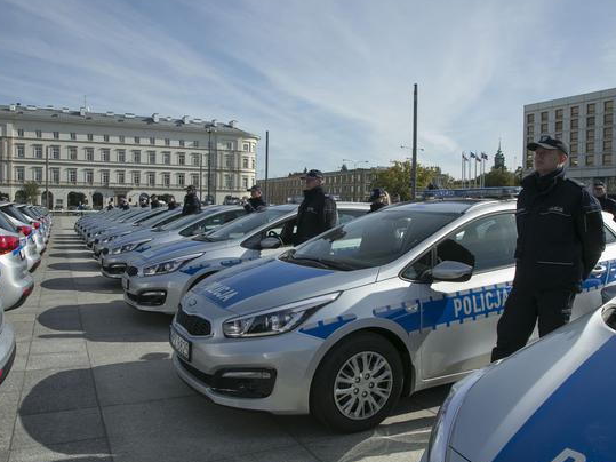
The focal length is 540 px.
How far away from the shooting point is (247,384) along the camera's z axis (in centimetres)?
333

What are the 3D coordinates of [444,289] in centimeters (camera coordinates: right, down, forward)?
(96, 42, 383)

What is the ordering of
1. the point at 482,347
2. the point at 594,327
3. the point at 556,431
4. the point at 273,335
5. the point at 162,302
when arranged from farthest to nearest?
the point at 162,302 → the point at 482,347 → the point at 273,335 → the point at 594,327 → the point at 556,431

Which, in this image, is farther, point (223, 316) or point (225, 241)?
point (225, 241)

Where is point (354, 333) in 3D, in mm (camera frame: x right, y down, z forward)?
(298, 652, 3457)

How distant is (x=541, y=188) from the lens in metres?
3.72

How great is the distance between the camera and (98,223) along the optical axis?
64.7 ft

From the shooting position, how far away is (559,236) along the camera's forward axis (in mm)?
3587

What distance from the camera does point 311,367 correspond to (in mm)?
3312

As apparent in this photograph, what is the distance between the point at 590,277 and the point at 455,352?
140cm

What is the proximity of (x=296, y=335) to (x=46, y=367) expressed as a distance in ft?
9.14

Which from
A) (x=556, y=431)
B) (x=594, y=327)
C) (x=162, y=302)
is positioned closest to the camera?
(x=556, y=431)

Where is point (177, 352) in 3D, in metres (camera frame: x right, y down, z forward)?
(-0.94, 0.88, 3.92)

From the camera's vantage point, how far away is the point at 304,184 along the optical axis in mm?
6789

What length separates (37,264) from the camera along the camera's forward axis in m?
9.28

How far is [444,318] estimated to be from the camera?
3.77 meters

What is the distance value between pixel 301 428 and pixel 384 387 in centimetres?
62

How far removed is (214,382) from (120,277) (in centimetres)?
618

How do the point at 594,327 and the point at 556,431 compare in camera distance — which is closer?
the point at 556,431

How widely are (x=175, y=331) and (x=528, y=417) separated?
114 inches

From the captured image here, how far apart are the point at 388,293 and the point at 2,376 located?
7.85ft

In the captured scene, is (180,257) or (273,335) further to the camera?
(180,257)

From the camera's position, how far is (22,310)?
738cm
